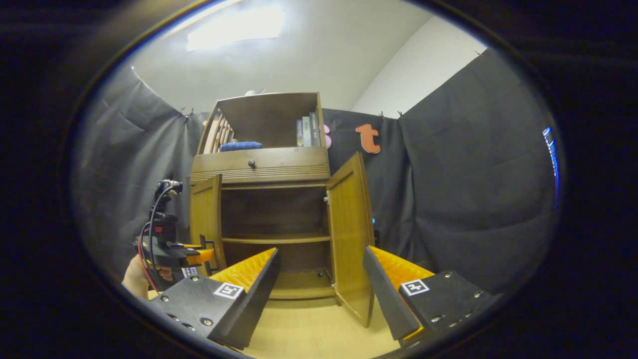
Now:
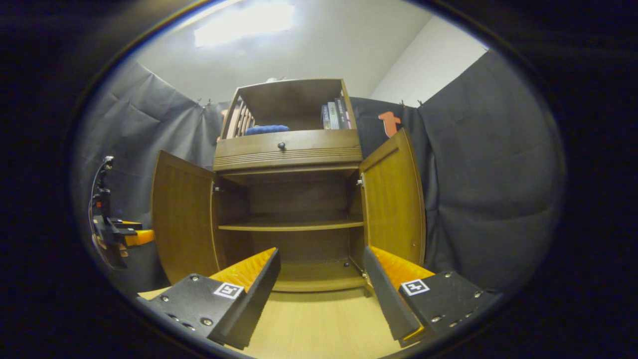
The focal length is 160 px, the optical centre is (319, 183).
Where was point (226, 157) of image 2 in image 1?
[202, 172]
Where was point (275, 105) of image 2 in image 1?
[253, 119]
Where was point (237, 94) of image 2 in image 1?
[216, 107]
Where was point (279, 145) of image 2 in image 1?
[249, 163]
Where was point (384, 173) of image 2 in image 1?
[343, 193]
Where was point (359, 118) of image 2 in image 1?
[335, 131]
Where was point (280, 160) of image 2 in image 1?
[251, 177]
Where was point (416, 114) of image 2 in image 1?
[395, 126]
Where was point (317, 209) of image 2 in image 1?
[290, 221]
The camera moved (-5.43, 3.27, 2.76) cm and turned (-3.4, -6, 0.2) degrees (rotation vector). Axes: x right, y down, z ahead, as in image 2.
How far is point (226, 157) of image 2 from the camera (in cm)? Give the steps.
Same point in image 1: (202, 172)
Lens distortion: too large to triangulate
Depth by eye ≈ 51.0 cm
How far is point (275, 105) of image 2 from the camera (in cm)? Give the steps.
Same point in image 1: (253, 119)
Lens distortion: too large to triangulate
Depth by eye ≈ 86.6 cm
